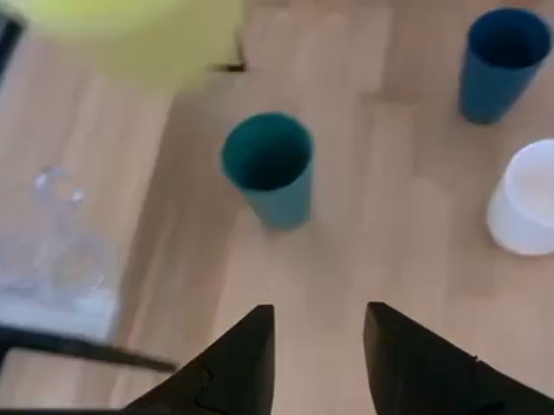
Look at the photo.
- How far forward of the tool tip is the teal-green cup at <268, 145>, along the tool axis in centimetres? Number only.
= 36.4
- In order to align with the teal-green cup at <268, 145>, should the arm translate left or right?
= left
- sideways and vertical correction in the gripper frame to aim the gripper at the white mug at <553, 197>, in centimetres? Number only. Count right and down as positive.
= [27.0, 4.5]
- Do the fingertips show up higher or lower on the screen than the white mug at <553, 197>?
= lower
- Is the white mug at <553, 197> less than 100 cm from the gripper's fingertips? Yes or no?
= yes
